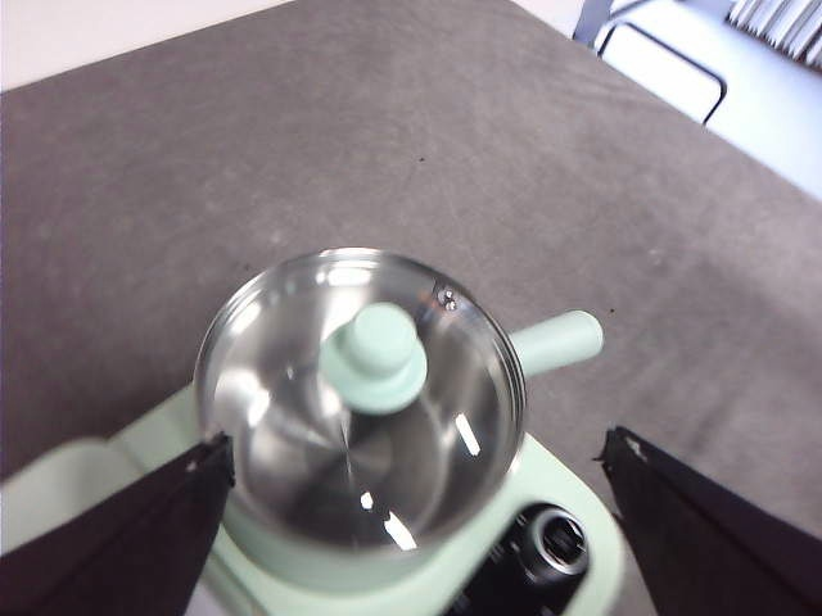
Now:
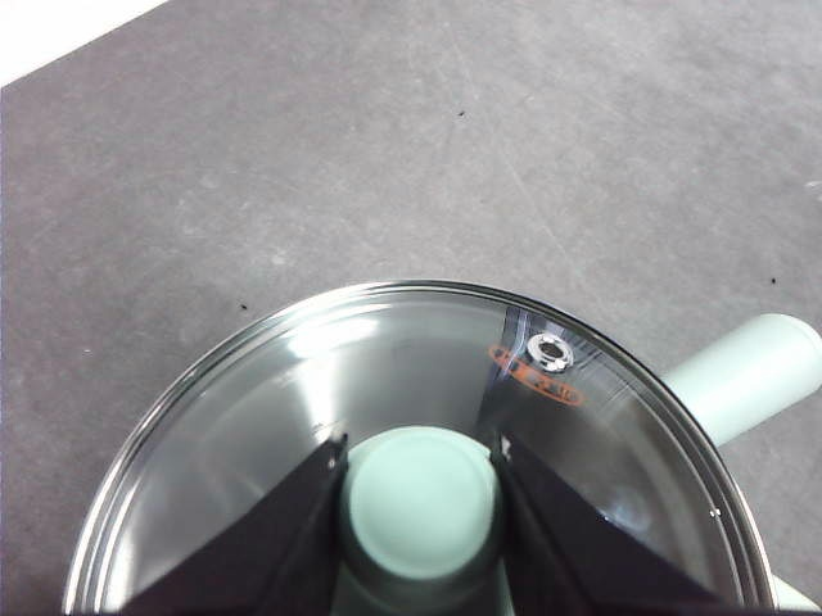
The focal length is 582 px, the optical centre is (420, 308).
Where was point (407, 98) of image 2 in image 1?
[384, 140]
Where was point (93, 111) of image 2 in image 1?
[142, 103]
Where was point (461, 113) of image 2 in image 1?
[422, 159]
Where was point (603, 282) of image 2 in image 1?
[499, 293]
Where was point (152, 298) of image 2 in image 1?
[180, 249]
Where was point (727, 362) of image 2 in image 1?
[546, 328]
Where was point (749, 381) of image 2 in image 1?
[554, 339]
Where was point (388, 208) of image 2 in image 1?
[359, 216]
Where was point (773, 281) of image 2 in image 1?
[612, 311]
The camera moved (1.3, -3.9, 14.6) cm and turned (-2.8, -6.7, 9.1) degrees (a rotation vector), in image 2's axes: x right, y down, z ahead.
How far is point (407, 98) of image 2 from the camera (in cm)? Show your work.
In image 1: (384, 140)
Lens distortion: small
Without the rotation = (384, 140) rotated by (2.8, 6.7, -9.1) degrees = (423, 112)
Shift in x = 423 − 407 = 16 px
Pixels from centre = 423 − 420 = 3 px
Depth = (focal length × move right − pixels from centre × move ahead) / shift = (582 × 1.3 − 3 × 14.6) / 16 = (756.6 − 43.8) / 16 = 712.8 / 16 = 44.5 cm
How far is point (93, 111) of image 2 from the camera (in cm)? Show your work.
In image 1: (142, 103)
Lens distortion: small
Without the rotation = (142, 103) rotated by (2.8, 6.7, -9.1) degrees = (188, 122)
Shift in x = 188 − 93 = 95 px
Pixels from centre = 188 − 420 = -232 px
Depth = (focal length × move right − pixels from centre × move ahead) / shift = (582 × 1.3 − (-232) × 14.6) / 95 = (756.6 − (-3387.2)) / 95 = 4143.8 / 95 = 43.6 cm
